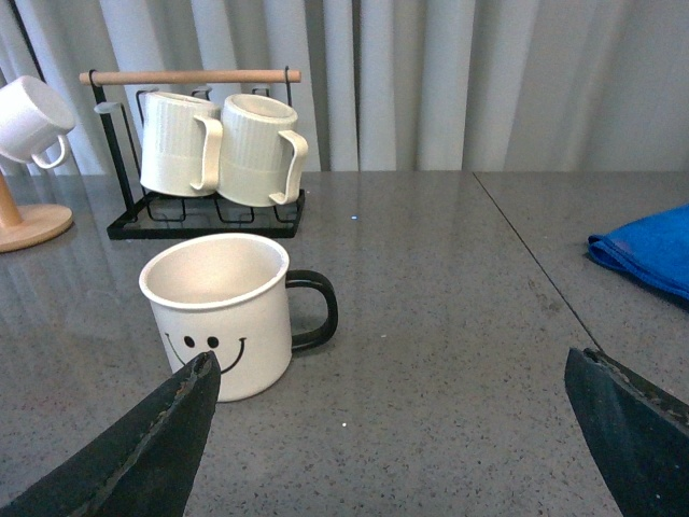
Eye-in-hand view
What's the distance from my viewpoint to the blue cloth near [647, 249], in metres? The depth is 0.425 m.
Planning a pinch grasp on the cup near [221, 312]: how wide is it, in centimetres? Looks like 11.5 cm.
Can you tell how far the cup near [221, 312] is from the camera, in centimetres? Around 24.9 cm.
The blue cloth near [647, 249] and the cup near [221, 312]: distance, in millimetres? Around 416 mm.
